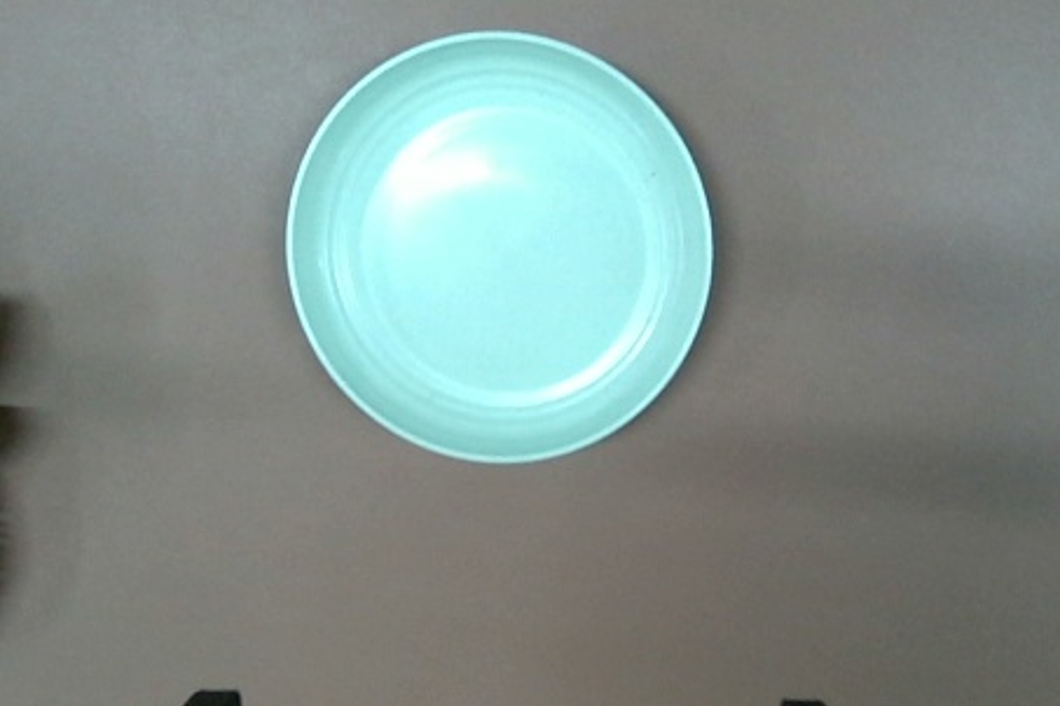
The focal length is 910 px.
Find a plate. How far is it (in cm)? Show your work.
Pixel: (501, 227)
Edge pixels: (498, 33), (498, 461)
Size in pixels = 461 - 33 = 428 px
Real size ≈ 19.9 cm
Depth = focal length * real size / size in pixels = 910 * 19.9 / 428 = 42.3 cm
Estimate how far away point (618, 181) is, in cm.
42.6
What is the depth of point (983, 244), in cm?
43.1
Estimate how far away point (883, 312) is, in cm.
44.2
